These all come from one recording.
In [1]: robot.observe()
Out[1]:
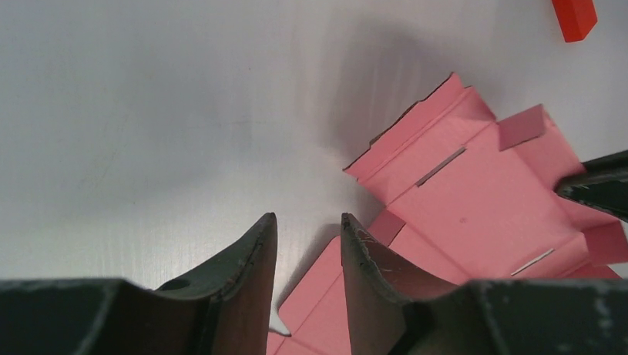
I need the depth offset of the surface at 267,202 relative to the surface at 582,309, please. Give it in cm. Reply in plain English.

by 15.5 cm

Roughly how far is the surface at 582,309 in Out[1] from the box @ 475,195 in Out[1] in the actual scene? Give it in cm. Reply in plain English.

It's about 19.0 cm.

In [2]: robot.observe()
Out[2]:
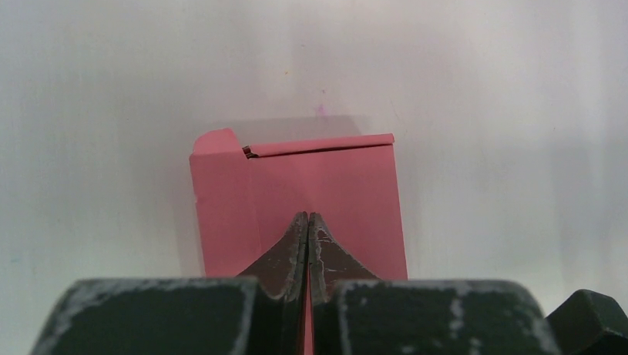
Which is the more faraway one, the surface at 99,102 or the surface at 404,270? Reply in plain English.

The surface at 404,270, I'd say.

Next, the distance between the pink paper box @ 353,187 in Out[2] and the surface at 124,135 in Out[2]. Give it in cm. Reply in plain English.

10.7 cm or so.

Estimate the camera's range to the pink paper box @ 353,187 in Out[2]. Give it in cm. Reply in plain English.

Roughly 16.6 cm.

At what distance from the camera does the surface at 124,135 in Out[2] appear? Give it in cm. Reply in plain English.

The camera is 14.1 cm from the surface at 124,135 in Out[2].

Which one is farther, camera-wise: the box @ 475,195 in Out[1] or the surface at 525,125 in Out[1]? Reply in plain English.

The farther one is the box @ 475,195 in Out[1].

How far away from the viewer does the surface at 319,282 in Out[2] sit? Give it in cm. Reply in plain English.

7.4 cm or so.

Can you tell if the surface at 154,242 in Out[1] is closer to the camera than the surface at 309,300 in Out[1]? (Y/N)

Y

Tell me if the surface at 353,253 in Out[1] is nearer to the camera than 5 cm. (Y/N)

N

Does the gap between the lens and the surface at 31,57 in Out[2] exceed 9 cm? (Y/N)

Y

